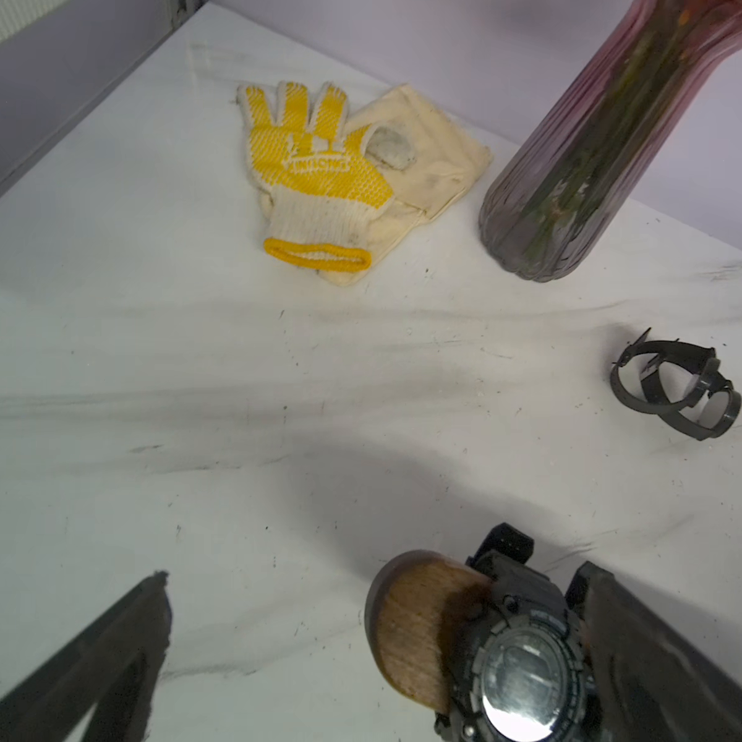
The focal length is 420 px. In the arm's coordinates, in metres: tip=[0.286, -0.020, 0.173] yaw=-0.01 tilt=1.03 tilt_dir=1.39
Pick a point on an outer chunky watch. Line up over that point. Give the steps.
Outer chunky watch: pixel (524, 669)
Where the gripper would land: (305, 619)
Gap right in the picture ≈ 0.067 m
Gap up in the picture ≈ -0.016 m
Picture right, in the arm's axes = (cos(yaw), sin(yaw)) = (cos(-0.01), sin(-0.01)) = (1.000, -0.010)
Picture up, in the arm's axes = (-sin(yaw), cos(yaw)) = (0.010, 1.000)
Move = gap right * picture right + gap up * picture up = 0.067 * (1.000, -0.010) + (-0.016) * (0.010, 1.000) = (0.067, -0.017) m
Goal = tip + move = (0.286, -0.020) + (0.067, -0.017) = (0.353, -0.037) m
Length of the move = sqrt(0.067^2 + (-0.017)^2) = 0.069 m
Already lined up (within 0.02 m)? 0.069 >= 0.02, so no
